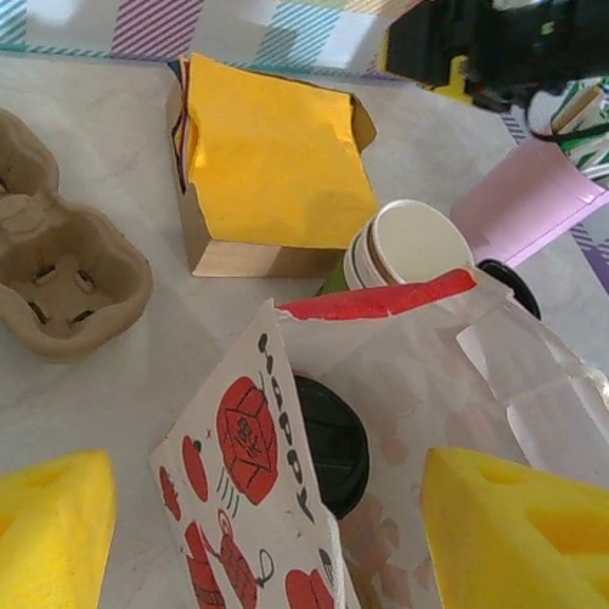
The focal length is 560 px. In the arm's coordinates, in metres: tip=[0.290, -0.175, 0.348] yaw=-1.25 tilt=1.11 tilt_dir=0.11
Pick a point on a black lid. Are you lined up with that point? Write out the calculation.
Black lid: at (336, 433)
Going straight down, the gripper lands: below the image
Error right in the image ~ 0.126 m
Error up in the image ~ 0.084 m
Image right, in the arm's axes = (cos(yaw), sin(yaw)) = (cos(-1.25), sin(-1.25)) = (0.315, -0.949)
Image up, in the arm's axes = (-sin(yaw), cos(yaw)) = (0.949, 0.315)
Move = error right * image right + error up * image up = 0.126 * (0.315, -0.949) + 0.084 * (0.949, 0.315) = (0.119, -0.093) m
New position = tip + move = (0.290, -0.175) + (0.119, -0.093) = (0.409, -0.268) m
Distance to move = sqrt(0.119**2 + (-0.093)**2) = 0.151 m
Lined up (within 0.02 m)? 0.151 >= 0.02, so no
